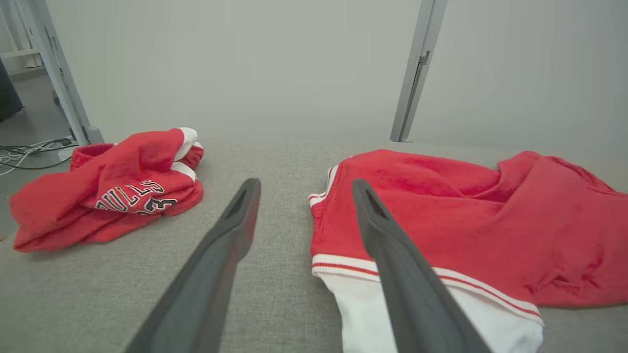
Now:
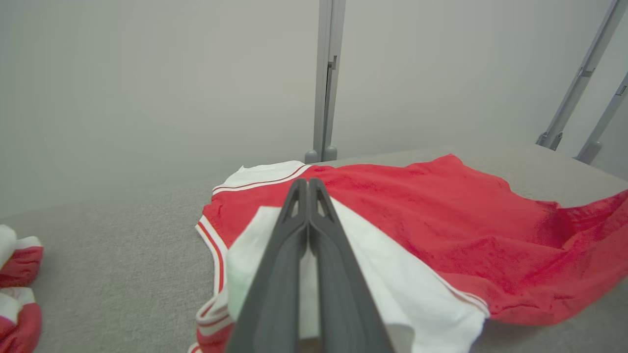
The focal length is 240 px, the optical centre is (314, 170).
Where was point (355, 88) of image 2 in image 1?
[442, 86]
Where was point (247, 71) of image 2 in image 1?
[344, 60]
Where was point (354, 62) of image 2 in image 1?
[445, 60]
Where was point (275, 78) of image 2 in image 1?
[368, 68]
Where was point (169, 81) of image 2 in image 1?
[281, 63]
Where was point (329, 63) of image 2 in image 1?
[421, 58]
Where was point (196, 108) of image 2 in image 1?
[296, 88]
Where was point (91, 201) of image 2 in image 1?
[223, 137]
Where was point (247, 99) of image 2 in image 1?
[339, 85]
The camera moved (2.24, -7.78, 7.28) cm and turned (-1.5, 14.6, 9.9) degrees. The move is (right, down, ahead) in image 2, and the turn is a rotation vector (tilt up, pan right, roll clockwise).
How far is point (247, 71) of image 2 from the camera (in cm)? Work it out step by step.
Match in image 1: (344, 60)
Lens distortion: small
Without the rotation = (344, 60) rotated by (1.5, -14.6, -9.9) degrees = (262, 53)
Disparity in y = 53 - 71 = -18 px
Pixels from centre = 53 - 170 = -117 px
Depth = (focal length * move down - pixels from centre * move ahead) / disparity = (240 * (-7.78) - (-117) * 7.28) / (-18) = (-1867.2 - (-851.76)) / (-18) = -1015.44 / (-18) = 56.4 cm
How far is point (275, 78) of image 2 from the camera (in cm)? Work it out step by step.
Match in image 1: (368, 68)
Lens distortion: small
Without the rotation = (368, 68) rotated by (1.5, -14.6, -9.9) degrees = (288, 60)
Disparity in y = 60 - 78 = -18 px
Pixels from centre = 60 - 170 = -110 px
Depth = (focal length * move down - pixels from centre * move ahead) / disparity = (240 * (-7.78) - (-110) * 7.28) / (-18) = (-1867.2 - (-800.8)) / (-18) = -1066.4 / (-18) = 59.2 cm
